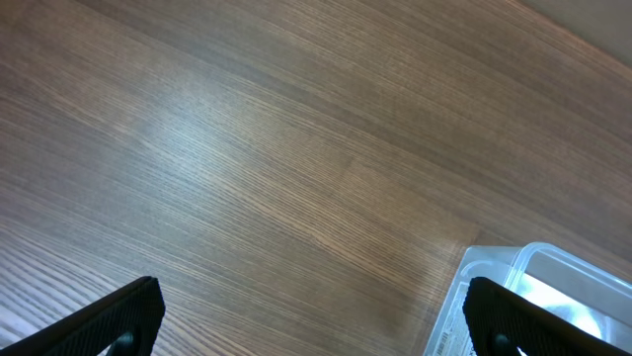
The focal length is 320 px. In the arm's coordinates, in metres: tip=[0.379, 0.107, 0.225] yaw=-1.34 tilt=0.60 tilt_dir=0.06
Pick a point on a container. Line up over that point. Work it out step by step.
Container: at (538, 271)
Going straight down, the gripper lands at: (289, 242)
Error right in the image ≈ 0.279 m
Error up in the image ≈ -0.033 m
Image right, in the arm's axes = (cos(yaw), sin(yaw)) = (cos(-1.34), sin(-1.34)) = (0.229, -0.973)
Image up, in the arm's axes = (-sin(yaw), cos(yaw)) = (0.973, 0.229)
Move = error right × image right + error up × image up = 0.279 × (0.229, -0.973) + (-0.033) × (0.973, 0.229) = (0.032, -0.279) m
New position = tip + move = (0.379, 0.107) + (0.032, -0.279) = (0.411, -0.172) m
Length of the move = √(0.032² + (-0.279)²) = 0.281 m
Lined up to begin with (within 0.02 m)? 0.281 ≥ 0.02, so no
